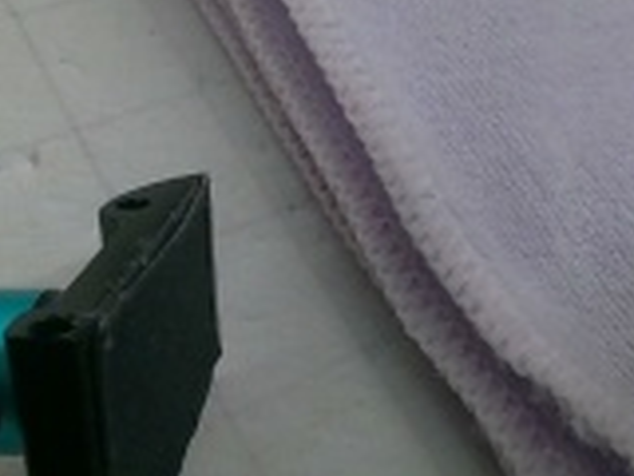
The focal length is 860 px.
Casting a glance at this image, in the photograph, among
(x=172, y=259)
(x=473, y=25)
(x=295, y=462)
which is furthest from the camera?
(x=473, y=25)

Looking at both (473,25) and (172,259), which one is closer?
(172,259)

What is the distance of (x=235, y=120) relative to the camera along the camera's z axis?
131 mm

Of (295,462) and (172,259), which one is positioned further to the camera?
(295,462)

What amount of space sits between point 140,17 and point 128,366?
8.3cm

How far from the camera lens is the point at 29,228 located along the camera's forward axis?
116 millimetres

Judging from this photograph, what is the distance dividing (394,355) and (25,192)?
5.4 cm

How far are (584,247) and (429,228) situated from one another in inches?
1.19

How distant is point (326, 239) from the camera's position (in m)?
0.123

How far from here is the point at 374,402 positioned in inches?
4.38

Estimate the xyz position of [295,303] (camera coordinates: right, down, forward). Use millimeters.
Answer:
(-3, 9, 117)

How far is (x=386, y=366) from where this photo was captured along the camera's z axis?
0.114 meters

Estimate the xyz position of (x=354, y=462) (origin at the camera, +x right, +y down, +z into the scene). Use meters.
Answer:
(0.005, 0.027, 0.107)

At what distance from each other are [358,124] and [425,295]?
21mm

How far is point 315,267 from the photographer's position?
0.120m

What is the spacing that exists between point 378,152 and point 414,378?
34mm

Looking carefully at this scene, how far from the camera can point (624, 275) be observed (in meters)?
0.109

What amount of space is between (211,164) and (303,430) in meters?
0.041

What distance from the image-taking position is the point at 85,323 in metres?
0.065

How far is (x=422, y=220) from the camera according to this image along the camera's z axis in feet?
0.301

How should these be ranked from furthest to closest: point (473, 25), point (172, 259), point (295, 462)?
point (473, 25)
point (295, 462)
point (172, 259)

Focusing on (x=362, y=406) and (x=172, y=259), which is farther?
(x=362, y=406)

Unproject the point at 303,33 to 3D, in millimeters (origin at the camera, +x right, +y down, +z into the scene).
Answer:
(-1, -25, 105)
